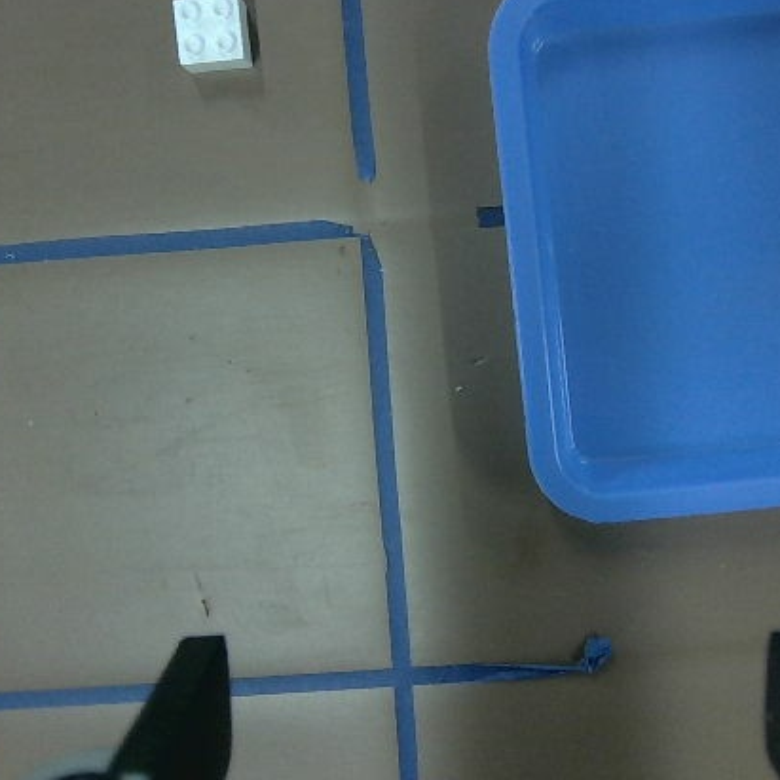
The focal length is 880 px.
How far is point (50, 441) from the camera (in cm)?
46.5
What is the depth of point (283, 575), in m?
0.47
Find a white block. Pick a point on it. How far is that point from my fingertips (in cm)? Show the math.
Where the fingertips would meet: pixel (502, 643), depth ~ 16.0 cm
White block: pixel (211, 21), depth ~ 43.0 cm
Ahead = object depth - fingertip depth = 43.0 - 16.0 = 27.0 cm
Right of the fingertips ~ -12.1 cm
Down from the fingertips ~ -20.7 cm
Total distance = sqrt(ahead**2 + right**2 + down**2) = sqrt(27.0**2 + (-12.1)**2 + (-20.7)**2) = 36.1 cm
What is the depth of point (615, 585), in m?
0.46
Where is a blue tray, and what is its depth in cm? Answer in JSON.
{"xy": [767, 145], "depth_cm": 44.4}
